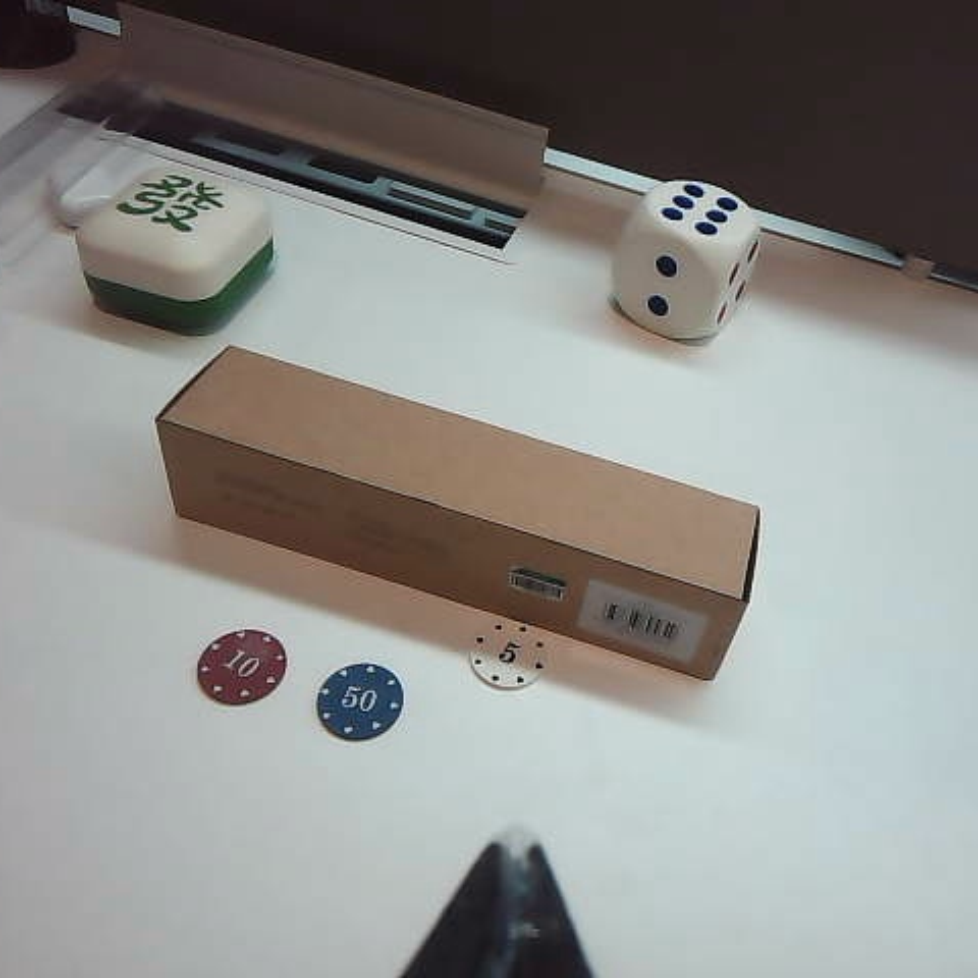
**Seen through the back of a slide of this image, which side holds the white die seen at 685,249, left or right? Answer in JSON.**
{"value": "left"}

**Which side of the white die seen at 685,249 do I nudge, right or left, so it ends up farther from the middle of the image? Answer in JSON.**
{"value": "left"}

